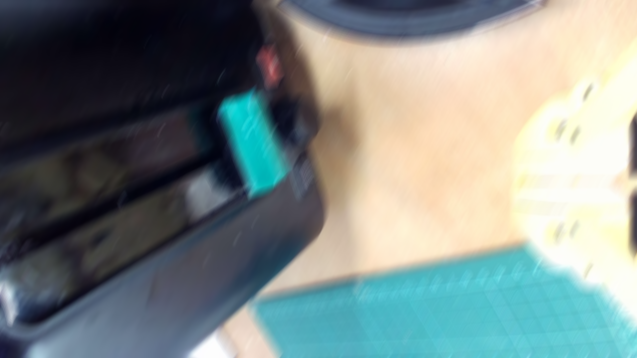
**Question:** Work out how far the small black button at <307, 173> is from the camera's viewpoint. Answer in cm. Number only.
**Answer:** 31.3

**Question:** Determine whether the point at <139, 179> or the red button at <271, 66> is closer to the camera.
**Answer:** point at <139, 179>

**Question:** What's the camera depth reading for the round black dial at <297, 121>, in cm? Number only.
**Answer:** 27.5

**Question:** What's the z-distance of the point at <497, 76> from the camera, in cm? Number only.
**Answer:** 24.6

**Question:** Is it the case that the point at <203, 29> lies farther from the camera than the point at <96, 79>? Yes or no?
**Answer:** Yes.

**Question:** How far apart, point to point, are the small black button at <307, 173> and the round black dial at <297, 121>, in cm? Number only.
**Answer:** 5.4

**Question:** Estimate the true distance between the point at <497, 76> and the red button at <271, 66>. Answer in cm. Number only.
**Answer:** 15.9

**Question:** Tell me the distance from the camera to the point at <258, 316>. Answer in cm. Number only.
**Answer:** 52.8

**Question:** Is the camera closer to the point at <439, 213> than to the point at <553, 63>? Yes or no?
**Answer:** No.

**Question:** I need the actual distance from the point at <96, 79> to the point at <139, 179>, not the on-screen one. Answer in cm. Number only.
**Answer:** 5.3

